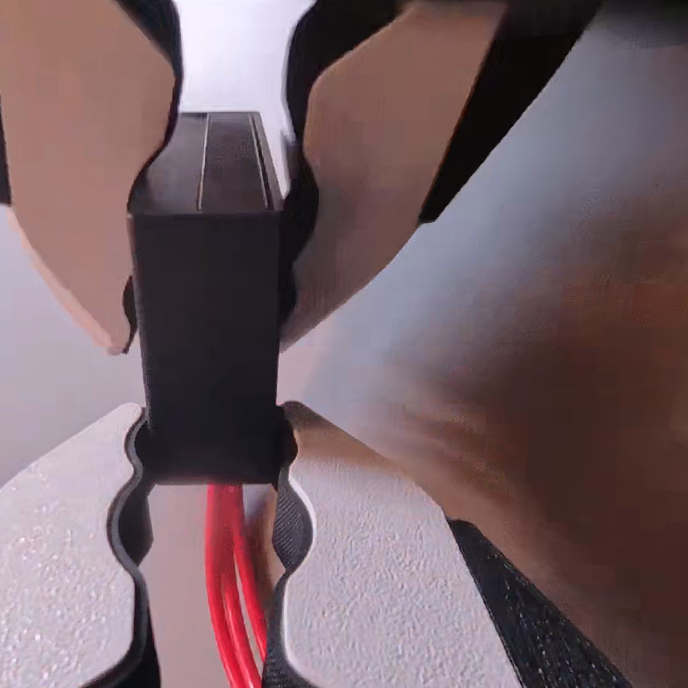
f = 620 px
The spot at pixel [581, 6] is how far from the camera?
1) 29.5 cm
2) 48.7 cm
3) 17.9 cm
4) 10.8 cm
4) 10.8 cm
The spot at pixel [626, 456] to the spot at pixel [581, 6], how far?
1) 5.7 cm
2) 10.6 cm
2) 10.6 cm
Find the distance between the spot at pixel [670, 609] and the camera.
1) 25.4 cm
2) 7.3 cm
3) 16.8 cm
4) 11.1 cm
3) 16.8 cm
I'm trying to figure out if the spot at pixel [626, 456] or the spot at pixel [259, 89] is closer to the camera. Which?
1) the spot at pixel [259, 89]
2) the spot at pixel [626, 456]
2) the spot at pixel [626, 456]
